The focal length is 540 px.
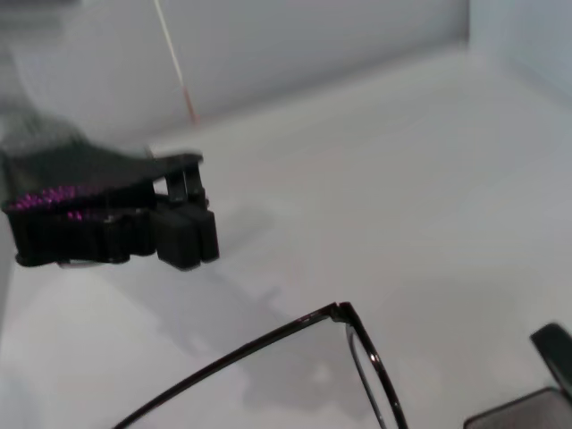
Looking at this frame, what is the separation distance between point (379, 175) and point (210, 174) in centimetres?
21.4

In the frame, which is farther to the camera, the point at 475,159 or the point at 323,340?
the point at 475,159

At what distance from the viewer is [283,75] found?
2.553 feet

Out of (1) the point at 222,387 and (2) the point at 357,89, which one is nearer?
(1) the point at 222,387

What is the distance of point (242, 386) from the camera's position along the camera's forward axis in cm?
46.1

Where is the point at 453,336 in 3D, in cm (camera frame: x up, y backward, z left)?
(-10.3, -46.6, -13.8)

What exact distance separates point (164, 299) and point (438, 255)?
27.6 centimetres

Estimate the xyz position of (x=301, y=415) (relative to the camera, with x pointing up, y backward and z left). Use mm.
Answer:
(-160, -438, -8)

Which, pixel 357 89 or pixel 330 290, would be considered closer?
pixel 330 290

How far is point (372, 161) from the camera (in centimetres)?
66.4

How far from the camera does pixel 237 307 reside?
0.519 m

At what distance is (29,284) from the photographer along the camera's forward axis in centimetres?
59.8

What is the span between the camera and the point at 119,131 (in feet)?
2.487

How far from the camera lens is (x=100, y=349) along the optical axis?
51.0 cm

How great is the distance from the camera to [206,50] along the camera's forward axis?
721mm

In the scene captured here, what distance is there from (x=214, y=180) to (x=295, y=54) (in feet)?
0.731

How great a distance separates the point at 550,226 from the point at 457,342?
0.569ft

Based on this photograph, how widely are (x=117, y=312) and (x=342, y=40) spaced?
0.486 metres

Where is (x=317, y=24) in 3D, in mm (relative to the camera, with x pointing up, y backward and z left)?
(264, -751, -35)

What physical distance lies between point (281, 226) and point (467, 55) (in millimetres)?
445

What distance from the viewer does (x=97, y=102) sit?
0.715 meters
